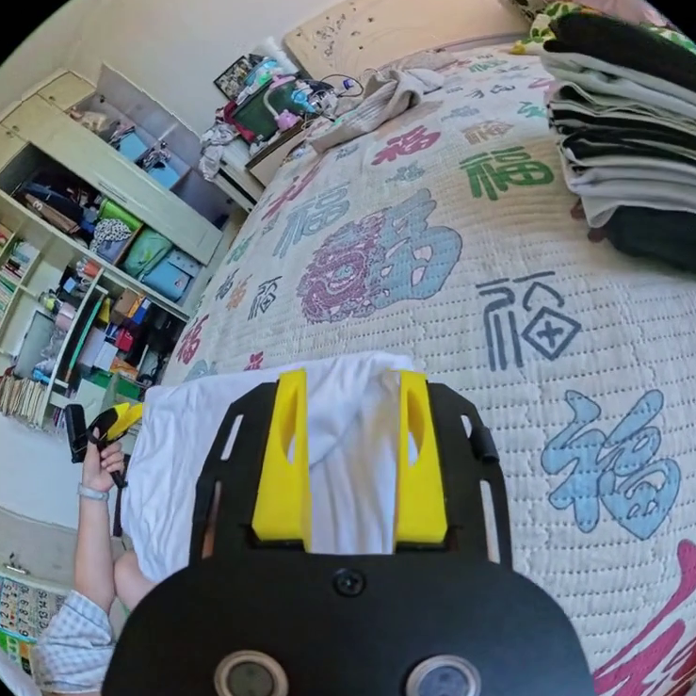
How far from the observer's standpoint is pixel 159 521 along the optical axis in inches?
10.79

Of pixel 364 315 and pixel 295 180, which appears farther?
pixel 295 180

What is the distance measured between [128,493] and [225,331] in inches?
15.11

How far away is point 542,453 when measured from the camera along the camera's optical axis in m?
0.11

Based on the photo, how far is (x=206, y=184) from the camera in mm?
2056

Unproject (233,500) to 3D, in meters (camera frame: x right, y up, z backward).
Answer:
(-0.032, -0.041, -0.061)

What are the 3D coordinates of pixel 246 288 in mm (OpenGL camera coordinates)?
(-165, 99, -414)

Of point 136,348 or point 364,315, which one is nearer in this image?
point 364,315

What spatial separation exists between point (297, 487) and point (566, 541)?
5.42 inches

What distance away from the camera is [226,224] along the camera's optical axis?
227.2 cm

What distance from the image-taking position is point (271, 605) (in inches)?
1.36

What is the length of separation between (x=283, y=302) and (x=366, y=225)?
136 mm

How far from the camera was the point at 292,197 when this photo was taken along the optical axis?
512 mm

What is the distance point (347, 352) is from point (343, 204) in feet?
0.86

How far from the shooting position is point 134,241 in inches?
63.17

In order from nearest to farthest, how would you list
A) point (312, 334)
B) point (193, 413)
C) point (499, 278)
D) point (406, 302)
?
1. point (499, 278)
2. point (406, 302)
3. point (312, 334)
4. point (193, 413)

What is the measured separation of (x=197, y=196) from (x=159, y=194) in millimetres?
474

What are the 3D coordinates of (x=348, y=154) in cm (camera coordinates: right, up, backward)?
(-0.2, 41.6, -49.4)

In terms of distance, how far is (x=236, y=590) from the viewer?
3.6cm

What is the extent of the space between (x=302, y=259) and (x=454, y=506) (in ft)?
1.12

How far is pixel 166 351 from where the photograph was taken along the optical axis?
1960 mm

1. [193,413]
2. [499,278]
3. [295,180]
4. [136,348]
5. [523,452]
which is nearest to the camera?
[523,452]

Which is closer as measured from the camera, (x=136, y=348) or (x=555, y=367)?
(x=555, y=367)
